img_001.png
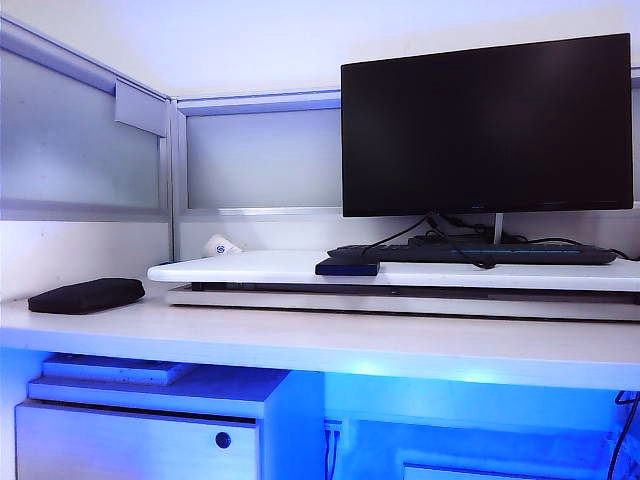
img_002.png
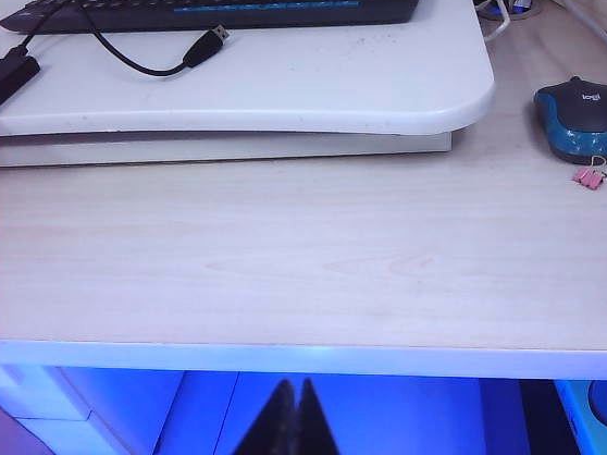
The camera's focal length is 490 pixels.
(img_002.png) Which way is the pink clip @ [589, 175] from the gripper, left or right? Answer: Right
